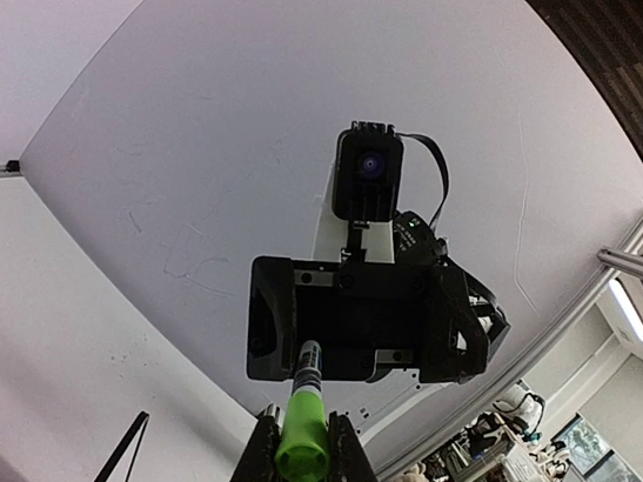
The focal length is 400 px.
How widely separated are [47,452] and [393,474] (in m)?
0.69

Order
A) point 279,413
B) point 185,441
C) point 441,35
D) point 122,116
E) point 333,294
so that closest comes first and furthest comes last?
point 333,294 < point 185,441 < point 441,35 < point 122,116 < point 279,413

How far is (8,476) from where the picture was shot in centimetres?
27.0

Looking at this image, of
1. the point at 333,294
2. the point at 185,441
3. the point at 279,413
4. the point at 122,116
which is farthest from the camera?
the point at 279,413

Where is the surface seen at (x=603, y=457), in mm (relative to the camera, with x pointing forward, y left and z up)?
(3475, -3364, -2601)

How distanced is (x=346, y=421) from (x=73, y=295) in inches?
25.09

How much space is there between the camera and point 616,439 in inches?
135.90

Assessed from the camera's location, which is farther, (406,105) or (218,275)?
(218,275)

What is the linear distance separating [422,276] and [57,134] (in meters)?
0.79

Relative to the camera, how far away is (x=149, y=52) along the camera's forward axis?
0.65 metres

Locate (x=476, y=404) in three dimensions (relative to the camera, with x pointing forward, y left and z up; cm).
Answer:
(73.1, -31.7, -33.5)

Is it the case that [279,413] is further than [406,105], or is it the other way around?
[279,413]

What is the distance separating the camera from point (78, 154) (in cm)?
68.5

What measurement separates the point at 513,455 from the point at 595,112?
1603mm

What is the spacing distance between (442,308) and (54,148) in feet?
2.65

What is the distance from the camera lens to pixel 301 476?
0.07 meters

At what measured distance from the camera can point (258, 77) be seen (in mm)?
660

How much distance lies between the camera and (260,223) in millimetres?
705

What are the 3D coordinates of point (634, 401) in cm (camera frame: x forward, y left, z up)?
(354.1, -376.0, -195.6)

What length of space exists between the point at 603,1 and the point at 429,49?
1.55 meters

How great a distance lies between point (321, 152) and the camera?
2.231 ft

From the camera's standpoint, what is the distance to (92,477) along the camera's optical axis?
14.06 inches

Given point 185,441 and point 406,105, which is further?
point 406,105
